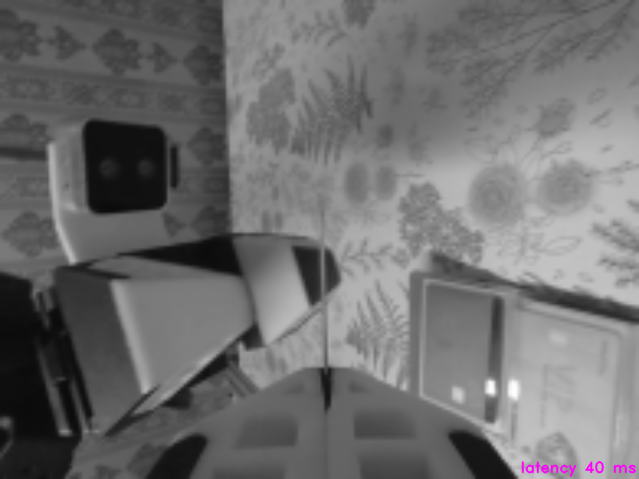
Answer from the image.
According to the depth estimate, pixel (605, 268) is 8 in from the camera.
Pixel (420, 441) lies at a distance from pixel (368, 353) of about 13 in.
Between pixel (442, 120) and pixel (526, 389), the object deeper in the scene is pixel (442, 120).
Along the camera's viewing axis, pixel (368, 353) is 15 in out.
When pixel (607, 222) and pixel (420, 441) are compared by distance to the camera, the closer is pixel (420, 441).
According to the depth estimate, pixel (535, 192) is 9 in from the camera.
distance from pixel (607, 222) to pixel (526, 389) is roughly 4 in
